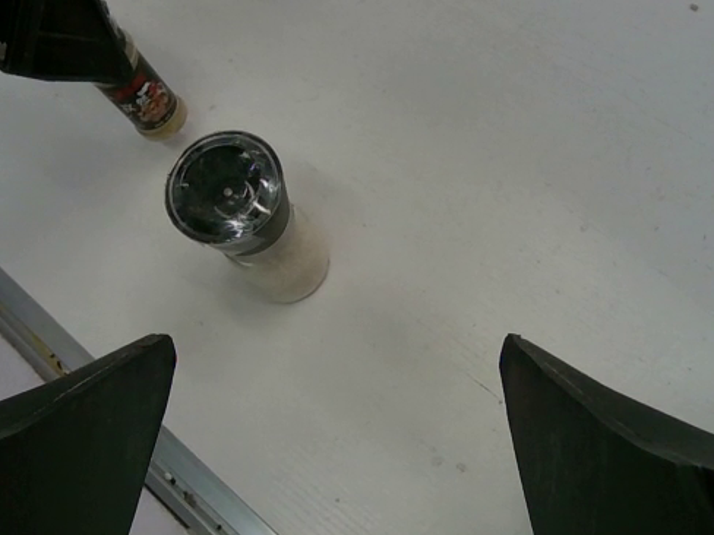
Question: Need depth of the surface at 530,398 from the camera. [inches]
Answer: 4.9

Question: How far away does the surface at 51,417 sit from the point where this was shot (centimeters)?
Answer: 9.2

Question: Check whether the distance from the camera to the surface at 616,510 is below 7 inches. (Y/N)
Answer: Y.

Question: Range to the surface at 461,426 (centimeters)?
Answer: 36.3

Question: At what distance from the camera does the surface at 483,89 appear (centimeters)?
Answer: 43.2

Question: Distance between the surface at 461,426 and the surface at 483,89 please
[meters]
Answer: 0.246

